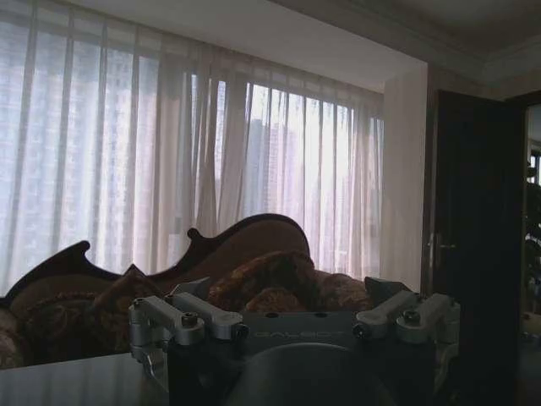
The surface at (92, 336) and the surface at (233, 66) sit about 7.1 feet from each other.
Looking through the camera, the surface at (92, 336) is about 4.3 feet away.
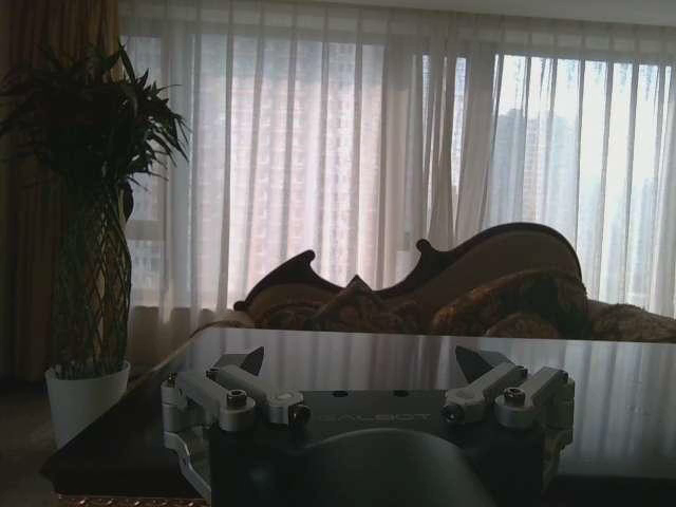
The surface at (600, 475) and the surface at (638, 75) sit about 10.4 feet from each other.
Looking through the camera, the surface at (153, 329) is about 8.4 feet away.
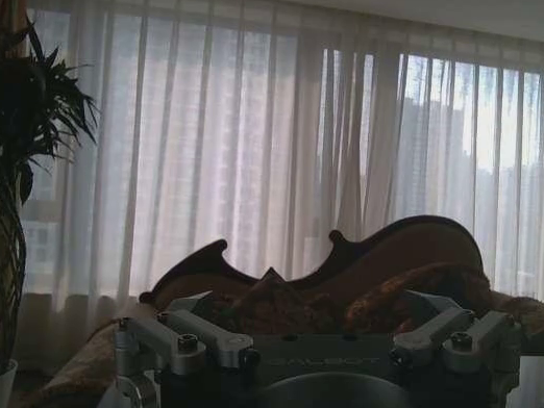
The surface at (495, 28) and the surface at (11, 276) sit about 9.6 feet from each other.
Looking through the camera, the surface at (495, 28) is about 8.1 feet away.
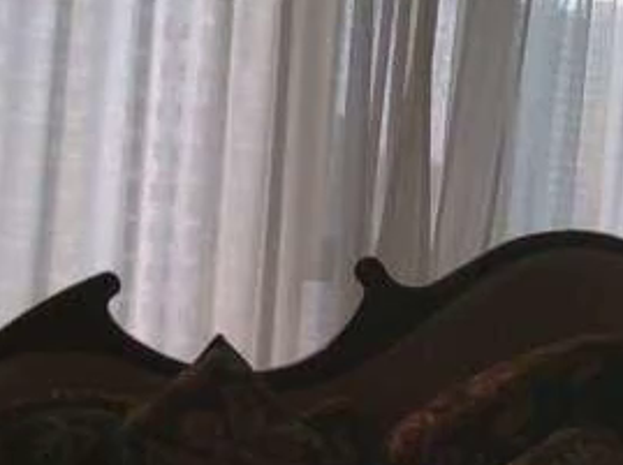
The surface at (309, 45) and the surface at (193, 257) sit about 2.2 feet from each other.
Looking through the camera, the surface at (309, 45) is about 8.3 feet away.
